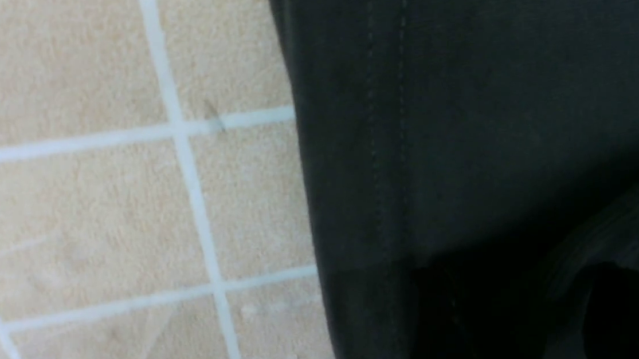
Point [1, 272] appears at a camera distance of 11.0 cm.
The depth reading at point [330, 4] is 8.9 cm.
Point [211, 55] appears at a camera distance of 9.6 cm.
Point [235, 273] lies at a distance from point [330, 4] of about 6.4 cm.
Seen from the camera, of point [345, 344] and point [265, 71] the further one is point [345, 344].
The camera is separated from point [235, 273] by 12.0 cm.
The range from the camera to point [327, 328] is 13.2 cm.
